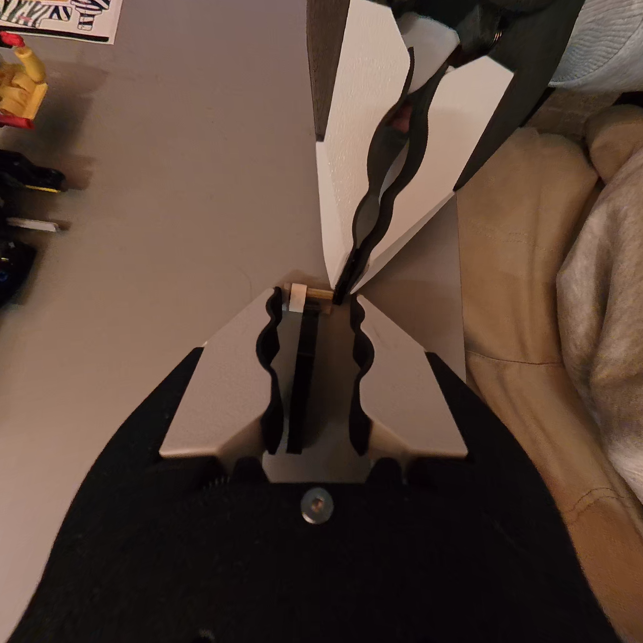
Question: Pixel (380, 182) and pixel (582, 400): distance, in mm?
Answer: 196

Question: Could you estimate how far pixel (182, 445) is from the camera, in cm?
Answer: 6.4

